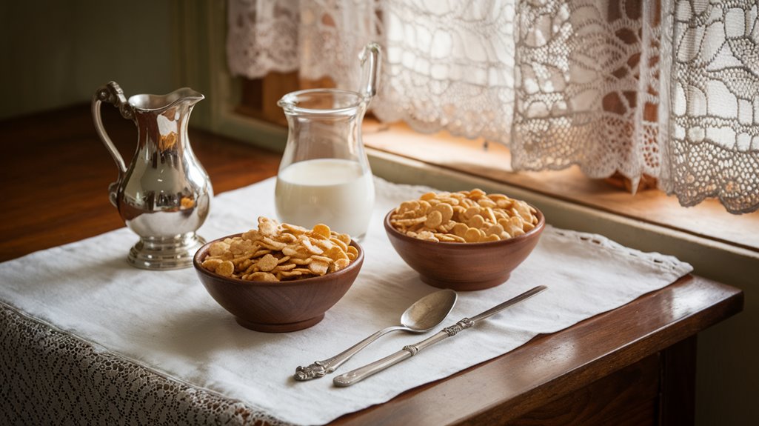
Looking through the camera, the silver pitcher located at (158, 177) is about 4.4 ft away.
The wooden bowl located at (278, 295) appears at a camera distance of 3.8 ft.
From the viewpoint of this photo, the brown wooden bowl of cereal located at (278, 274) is 3.8 ft away.
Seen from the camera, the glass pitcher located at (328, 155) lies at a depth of 4.6 ft.
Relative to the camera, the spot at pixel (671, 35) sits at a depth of 4.4 ft.
